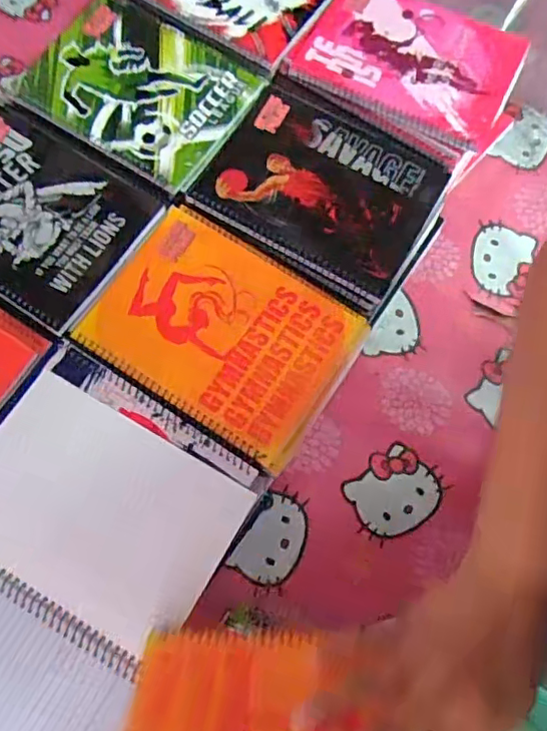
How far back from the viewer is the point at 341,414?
0.561 metres

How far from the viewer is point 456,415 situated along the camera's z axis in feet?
1.842

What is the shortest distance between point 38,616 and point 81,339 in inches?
8.34

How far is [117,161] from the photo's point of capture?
52.7cm

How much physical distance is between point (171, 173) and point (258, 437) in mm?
251

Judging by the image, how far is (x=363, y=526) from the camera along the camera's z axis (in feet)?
1.751

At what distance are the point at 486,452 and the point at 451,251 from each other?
8.26 inches

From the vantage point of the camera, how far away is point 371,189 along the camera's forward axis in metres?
0.534

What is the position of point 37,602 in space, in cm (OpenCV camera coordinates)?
(-17.1, 17.1, 42.6)

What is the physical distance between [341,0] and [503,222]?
282mm

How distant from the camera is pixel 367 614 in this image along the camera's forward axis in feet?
1.661

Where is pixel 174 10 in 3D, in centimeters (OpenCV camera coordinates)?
(-9.8, -35.4, 57.8)

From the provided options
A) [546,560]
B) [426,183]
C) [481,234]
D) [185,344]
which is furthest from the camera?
[481,234]

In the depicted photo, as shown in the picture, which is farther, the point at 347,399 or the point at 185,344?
the point at 347,399

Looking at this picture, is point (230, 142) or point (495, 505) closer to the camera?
point (495, 505)

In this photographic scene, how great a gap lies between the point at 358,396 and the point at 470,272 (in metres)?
0.180

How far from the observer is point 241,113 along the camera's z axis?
0.546 metres

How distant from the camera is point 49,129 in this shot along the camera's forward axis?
1.757ft

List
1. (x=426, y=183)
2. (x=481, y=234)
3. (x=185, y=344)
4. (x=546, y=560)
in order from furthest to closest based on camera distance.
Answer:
1. (x=481, y=234)
2. (x=426, y=183)
3. (x=185, y=344)
4. (x=546, y=560)

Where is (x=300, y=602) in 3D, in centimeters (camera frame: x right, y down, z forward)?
(2.3, 20.6, 51.2)

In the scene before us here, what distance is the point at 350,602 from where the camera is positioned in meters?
0.511

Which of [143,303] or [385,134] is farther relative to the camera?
[385,134]

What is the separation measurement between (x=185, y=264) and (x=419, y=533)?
318 millimetres
